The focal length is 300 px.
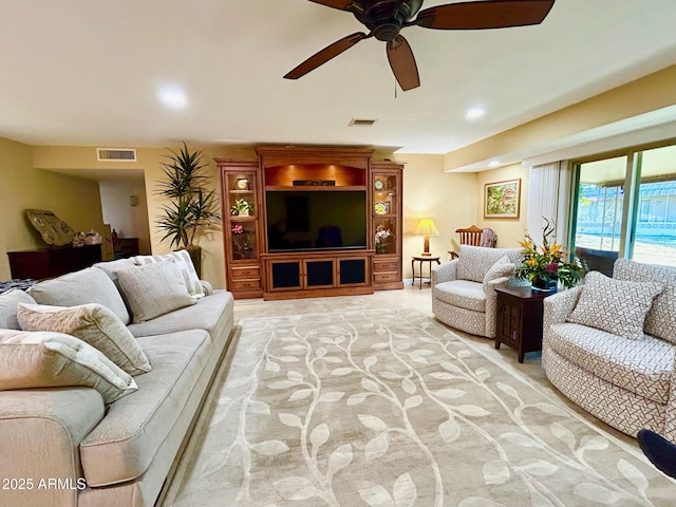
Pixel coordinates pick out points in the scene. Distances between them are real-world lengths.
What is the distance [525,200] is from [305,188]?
11.7ft

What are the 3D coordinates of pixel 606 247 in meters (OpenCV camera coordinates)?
(3.41, -0.07, 3.86)

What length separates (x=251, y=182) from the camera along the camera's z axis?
487cm

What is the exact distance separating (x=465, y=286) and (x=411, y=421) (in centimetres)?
203

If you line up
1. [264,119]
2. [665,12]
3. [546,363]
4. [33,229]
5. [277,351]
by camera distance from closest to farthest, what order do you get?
1. [665,12]
2. [546,363]
3. [277,351]
4. [264,119]
5. [33,229]

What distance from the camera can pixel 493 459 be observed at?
5.27 ft

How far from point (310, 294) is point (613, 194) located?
14.0 feet

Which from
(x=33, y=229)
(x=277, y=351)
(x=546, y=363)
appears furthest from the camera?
(x=33, y=229)

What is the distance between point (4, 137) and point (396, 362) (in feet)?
19.1

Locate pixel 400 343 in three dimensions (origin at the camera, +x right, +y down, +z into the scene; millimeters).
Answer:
(637, 915, 3084)

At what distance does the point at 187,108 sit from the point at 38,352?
276cm

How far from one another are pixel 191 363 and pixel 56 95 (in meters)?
2.83

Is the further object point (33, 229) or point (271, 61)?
point (33, 229)

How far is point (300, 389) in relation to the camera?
2.30m

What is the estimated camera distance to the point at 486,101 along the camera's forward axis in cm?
315

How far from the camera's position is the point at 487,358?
9.01 feet

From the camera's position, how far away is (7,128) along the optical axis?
3.72 m

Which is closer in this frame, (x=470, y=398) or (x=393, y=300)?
(x=470, y=398)

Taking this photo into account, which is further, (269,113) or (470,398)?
(269,113)

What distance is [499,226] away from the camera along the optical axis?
18.3ft

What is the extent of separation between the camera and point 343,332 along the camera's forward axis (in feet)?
11.2

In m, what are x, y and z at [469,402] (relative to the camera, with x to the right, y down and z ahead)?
(0.91, 1.03, 2.10)

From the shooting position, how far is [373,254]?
5.16 m
